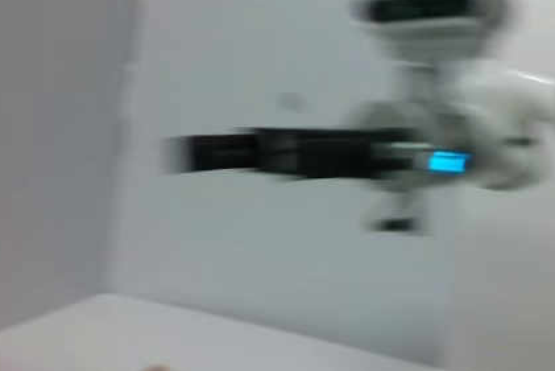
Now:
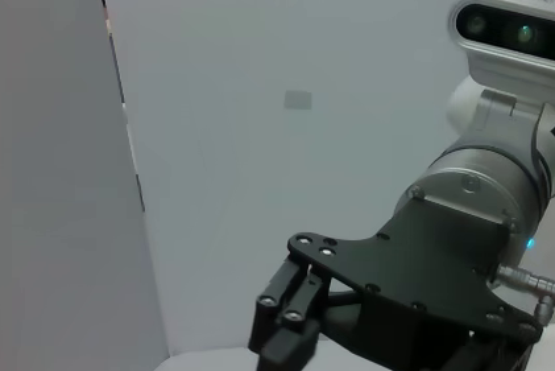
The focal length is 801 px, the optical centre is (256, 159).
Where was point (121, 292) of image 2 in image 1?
[80, 218]
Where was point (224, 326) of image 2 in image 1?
[162, 281]
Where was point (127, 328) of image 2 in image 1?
[74, 252]
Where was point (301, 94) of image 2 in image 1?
[298, 94]
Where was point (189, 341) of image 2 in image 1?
[126, 284]
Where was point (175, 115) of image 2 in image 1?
[180, 77]
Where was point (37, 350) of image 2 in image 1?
out of view
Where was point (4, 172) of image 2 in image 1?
[12, 72]
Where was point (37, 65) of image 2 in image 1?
out of view
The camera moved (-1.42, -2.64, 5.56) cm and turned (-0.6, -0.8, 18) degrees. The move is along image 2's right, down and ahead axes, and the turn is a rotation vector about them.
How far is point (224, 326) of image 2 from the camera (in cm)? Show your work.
Same point in image 1: (162, 281)
Lens distortion: small
With the camera's turn undone = (162, 281) rotated by (0.6, 0.8, -18) degrees = (214, 294)
Parallax in y = 294 - 326 = -32 px
Pixels from centre = 294 - 159 = 135 px
Depth = (focal length · move down - pixels from centre · move ahead) / parallax = (801 · (-2.64) - 135 · 5.56) / (-32) = (-2114.64 - 750.6) / (-32) = -2865.24 / (-32) = 89.5 cm
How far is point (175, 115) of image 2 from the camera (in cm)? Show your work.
Same point in image 1: (180, 77)
Lens distortion: small
With the camera's turn undone = (180, 77) rotated by (0.6, 0.8, -18) degrees = (168, 95)
Parallax in y = 95 - 115 = -20 px
Pixels from centre = 95 - 159 = -64 px
Depth = (focal length · move down - pixels from centre · move ahead) / parallax = (801 · (-2.64) - (-64) · 5.56) / (-20) = (-2114.64 - (-355.84)) / (-20) = -1758.8 / (-20) = 87.9 cm
